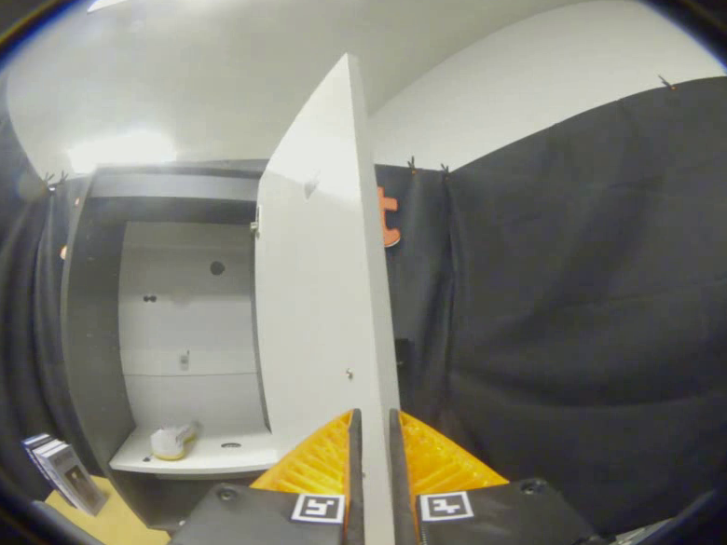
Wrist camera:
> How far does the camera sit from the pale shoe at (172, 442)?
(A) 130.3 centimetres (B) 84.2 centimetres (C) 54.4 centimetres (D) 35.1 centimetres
(D)
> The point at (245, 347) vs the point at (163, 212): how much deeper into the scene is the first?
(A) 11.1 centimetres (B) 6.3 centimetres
(A)
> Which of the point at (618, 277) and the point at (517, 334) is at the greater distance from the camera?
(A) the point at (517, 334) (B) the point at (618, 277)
(A)
